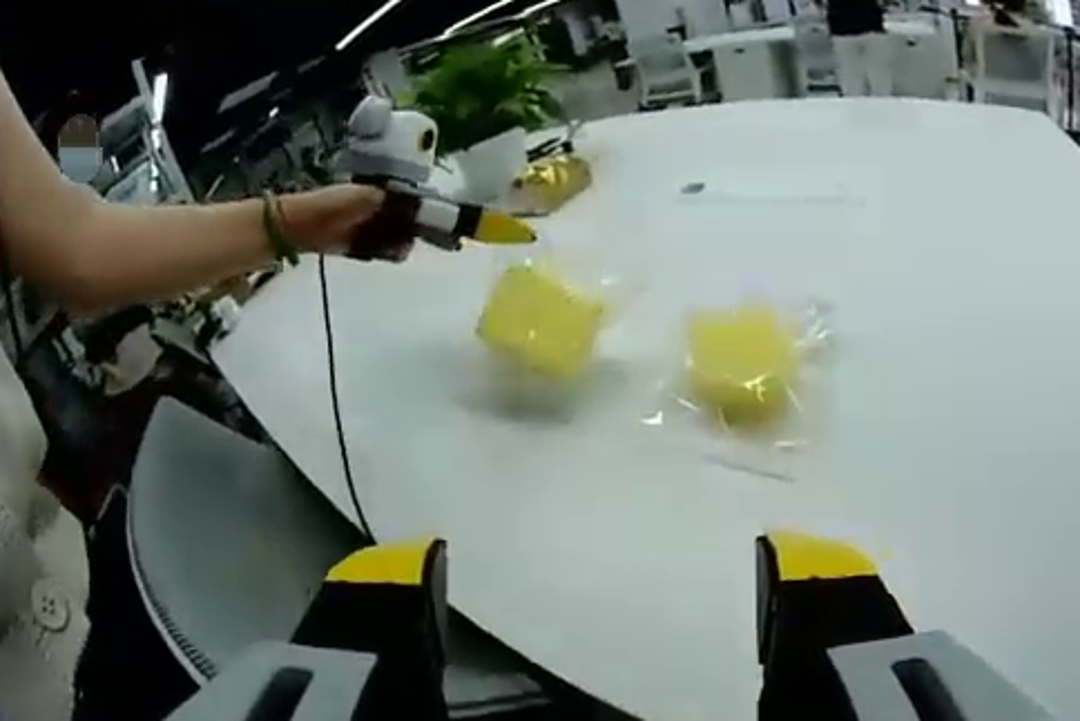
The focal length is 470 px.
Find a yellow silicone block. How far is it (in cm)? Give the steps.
Pixel: (538, 320)
Edge pixels: (491, 296), (591, 346)
Size in pixels = √((591 - 491)² + (346 - 296)²) = 112 px
Physical size ≈ 9.7 cm
Depth = focal length · physical size / size in pixels = 470 · 9.7 / 112 = 40.7 cm
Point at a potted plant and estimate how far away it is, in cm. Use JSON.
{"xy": [485, 92], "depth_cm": 79.6}
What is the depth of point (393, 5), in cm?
399.7
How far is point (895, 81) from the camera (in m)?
2.15
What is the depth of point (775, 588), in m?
0.08
